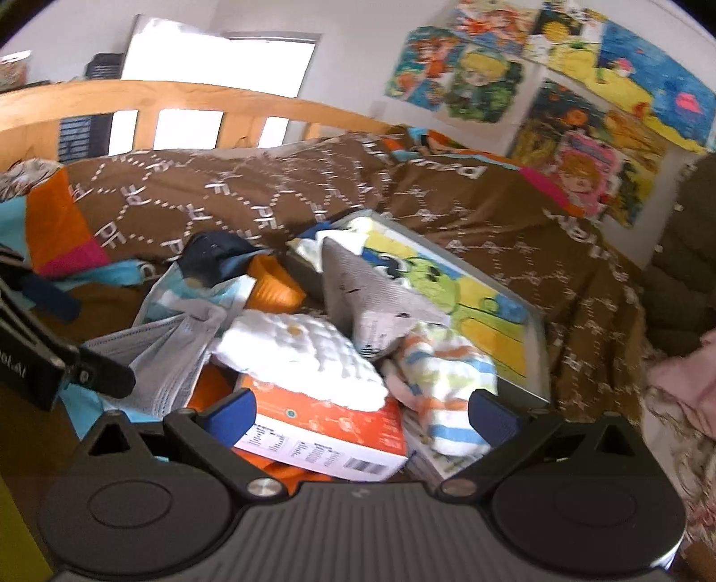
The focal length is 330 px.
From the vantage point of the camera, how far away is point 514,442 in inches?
2.66

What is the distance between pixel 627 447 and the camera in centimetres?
5.8

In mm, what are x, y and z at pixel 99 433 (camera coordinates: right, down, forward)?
(-68, 31, 61)

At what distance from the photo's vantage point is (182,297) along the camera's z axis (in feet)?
0.760

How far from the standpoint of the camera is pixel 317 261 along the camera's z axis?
363 mm

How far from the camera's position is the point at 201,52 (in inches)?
56.70

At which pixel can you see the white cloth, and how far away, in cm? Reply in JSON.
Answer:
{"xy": [304, 358], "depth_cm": 21.0}

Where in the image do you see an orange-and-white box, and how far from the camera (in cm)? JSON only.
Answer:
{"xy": [327, 430], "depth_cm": 20.9}

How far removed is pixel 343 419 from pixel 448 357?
12.9cm

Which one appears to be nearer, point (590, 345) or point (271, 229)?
point (271, 229)

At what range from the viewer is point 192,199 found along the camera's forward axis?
333mm

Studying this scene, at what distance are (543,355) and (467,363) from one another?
0.203 metres

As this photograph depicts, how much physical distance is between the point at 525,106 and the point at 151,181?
3.877 feet

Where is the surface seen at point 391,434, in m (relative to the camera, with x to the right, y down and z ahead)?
(0.022, 0.091, 0.234)

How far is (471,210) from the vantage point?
2.086 feet

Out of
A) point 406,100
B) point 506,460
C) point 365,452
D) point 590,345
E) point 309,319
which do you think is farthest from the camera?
point 406,100

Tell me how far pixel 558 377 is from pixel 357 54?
1492 millimetres

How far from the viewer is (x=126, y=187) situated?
28.5cm

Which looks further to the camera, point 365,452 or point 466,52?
point 466,52

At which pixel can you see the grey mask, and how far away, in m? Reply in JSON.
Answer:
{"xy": [166, 362], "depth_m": 0.178}
